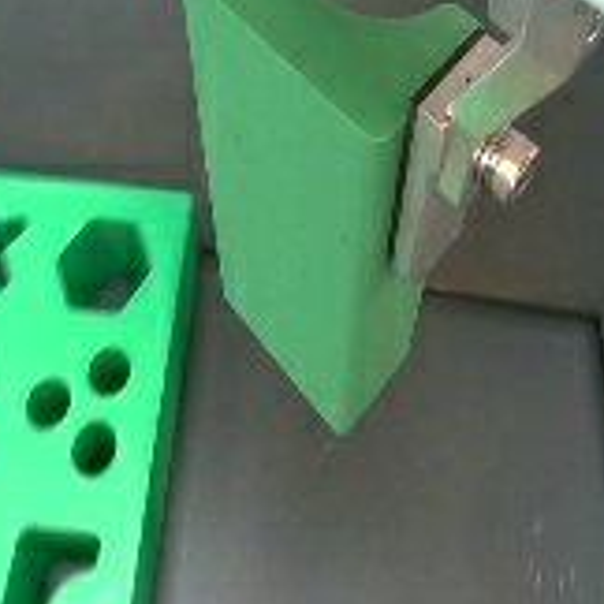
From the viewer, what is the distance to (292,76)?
11.4cm

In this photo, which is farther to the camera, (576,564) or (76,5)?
(76,5)

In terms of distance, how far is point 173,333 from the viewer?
32.2 cm

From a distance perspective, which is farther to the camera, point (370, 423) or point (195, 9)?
point (370, 423)

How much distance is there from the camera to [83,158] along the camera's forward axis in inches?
15.01

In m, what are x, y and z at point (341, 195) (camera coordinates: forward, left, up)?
(0.123, -0.008, 0.017)

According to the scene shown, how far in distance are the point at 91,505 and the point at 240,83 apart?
0.203 m

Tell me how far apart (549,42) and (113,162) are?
13.17 inches

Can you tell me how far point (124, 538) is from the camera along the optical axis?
10.75 inches

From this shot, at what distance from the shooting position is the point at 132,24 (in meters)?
0.360

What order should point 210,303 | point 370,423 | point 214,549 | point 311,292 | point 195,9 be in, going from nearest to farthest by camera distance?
point 195,9
point 311,292
point 214,549
point 370,423
point 210,303

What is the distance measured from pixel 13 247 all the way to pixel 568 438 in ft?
1.124

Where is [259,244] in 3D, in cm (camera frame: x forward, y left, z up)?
(16.6, 1.2, 1.3)

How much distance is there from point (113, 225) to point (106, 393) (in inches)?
2.97

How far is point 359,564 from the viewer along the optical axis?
1.067 feet

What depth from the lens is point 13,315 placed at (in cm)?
31.4

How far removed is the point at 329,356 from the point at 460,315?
244 mm

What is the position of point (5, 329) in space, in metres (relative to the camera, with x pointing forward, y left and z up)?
(0.310, 0.159, -0.011)

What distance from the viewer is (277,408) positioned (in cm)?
35.7

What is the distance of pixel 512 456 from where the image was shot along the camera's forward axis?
0.355m

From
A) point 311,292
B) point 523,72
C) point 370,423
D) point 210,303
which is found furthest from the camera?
point 210,303

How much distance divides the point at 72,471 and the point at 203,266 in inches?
5.62
